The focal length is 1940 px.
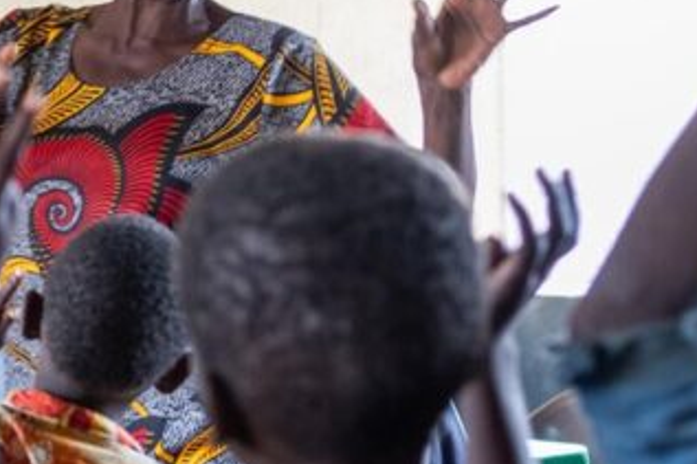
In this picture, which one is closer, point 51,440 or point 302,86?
point 51,440

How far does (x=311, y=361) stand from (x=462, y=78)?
925mm

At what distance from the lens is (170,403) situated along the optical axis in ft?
8.23

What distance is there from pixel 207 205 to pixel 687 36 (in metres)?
9.52

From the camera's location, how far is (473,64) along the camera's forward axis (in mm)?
2117

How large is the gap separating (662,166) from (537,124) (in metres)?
10.00

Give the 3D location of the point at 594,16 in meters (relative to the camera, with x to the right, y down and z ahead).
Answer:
(1.32, -1.16, 10.54)

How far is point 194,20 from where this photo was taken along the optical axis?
285cm

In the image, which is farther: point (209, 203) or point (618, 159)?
point (618, 159)

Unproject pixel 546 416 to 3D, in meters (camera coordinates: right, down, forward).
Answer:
(0.48, 0.45, 4.86)

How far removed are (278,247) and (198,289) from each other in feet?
0.22

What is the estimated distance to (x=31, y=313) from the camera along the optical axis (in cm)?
201

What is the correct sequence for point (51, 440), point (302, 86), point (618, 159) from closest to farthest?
point (51, 440)
point (302, 86)
point (618, 159)

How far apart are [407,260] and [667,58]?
970cm

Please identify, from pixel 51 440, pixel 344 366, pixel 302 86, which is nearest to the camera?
pixel 344 366

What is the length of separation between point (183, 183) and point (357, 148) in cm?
138

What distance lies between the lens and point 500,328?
149 centimetres

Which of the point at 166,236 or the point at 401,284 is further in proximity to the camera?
the point at 166,236

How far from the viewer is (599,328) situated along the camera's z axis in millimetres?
1220

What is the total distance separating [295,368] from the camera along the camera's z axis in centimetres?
120

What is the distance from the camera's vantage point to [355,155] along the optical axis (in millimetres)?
1241

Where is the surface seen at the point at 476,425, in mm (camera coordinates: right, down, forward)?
(99, 150, 1533)

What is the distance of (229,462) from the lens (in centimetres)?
251
